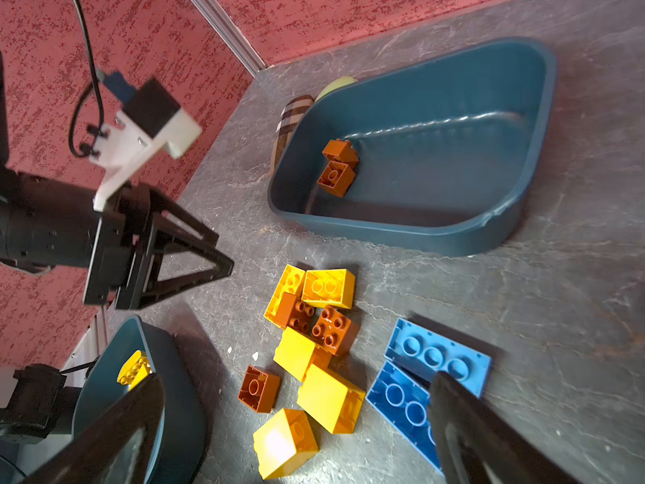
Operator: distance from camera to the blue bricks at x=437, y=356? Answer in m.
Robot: Roughly 0.210 m
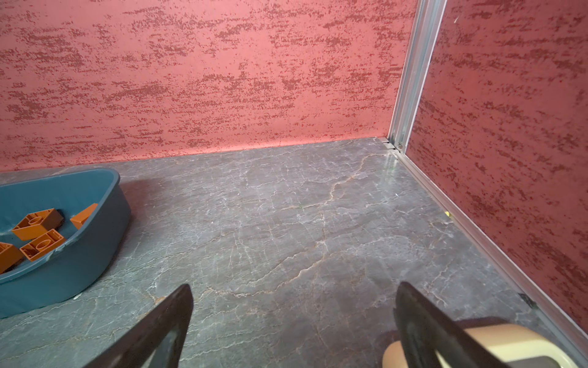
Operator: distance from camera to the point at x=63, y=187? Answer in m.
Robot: Roughly 0.289 m
